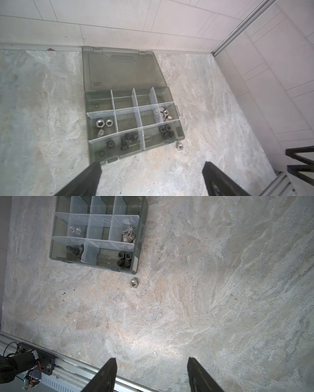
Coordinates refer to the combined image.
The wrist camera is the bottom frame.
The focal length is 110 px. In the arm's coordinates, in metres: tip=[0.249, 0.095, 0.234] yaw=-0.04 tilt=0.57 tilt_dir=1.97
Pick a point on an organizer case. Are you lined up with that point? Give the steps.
Organizer case: at (138, 246)
Where the gripper would land: (171, 324)
Error right in the image ≈ -0.085 m
Error up in the image ≈ 0.203 m
Image right, in the arm's axes = (cos(yaw), sin(yaw)) = (cos(-0.04), sin(-0.04)) = (0.999, -0.040)
Image up, in the arm's axes = (-sin(yaw), cos(yaw)) = (0.040, 0.999)
Move = error right × image right + error up × image up = -0.085 × (0.999, -0.040) + 0.203 × (0.040, 0.999) = (-0.077, 0.206) m
New position = tip + move = (0.249, 0.095) + (-0.077, 0.206) = (0.172, 0.301) m
Length of the move = √((-0.077)² + 0.206²) = 0.220 m
Lined up (within 0.02 m)? 0.220 ≥ 0.02, so no
